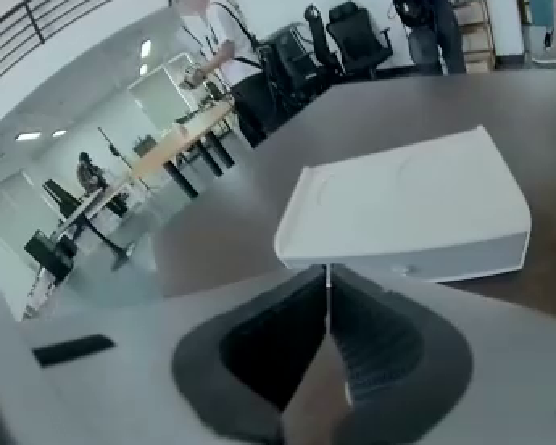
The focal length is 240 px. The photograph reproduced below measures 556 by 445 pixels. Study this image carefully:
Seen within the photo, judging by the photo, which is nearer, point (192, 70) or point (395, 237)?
point (395, 237)

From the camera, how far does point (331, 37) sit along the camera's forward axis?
7.314 ft

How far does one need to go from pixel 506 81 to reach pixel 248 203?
0.64m

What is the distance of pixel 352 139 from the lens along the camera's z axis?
505 millimetres

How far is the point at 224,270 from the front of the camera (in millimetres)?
452

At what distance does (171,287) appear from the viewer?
0.49 metres

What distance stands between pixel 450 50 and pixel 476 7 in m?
0.61

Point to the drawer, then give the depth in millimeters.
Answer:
[458,258], 193 millimeters

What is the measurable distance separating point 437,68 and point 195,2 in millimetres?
1858

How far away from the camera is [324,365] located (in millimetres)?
258

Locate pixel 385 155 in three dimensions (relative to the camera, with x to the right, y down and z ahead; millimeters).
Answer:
(143, -85, 293)

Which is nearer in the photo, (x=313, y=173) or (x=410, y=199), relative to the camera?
(x=410, y=199)

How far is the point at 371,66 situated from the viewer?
1.93 meters

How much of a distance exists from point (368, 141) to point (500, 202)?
1.114 feet

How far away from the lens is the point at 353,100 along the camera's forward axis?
24.98 inches

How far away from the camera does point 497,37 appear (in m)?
1.18

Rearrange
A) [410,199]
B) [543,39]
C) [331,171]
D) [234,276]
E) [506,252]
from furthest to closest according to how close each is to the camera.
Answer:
1. [543,39]
2. [234,276]
3. [331,171]
4. [410,199]
5. [506,252]

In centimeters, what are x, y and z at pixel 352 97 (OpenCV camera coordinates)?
(22.3, -38.0, 65.6)
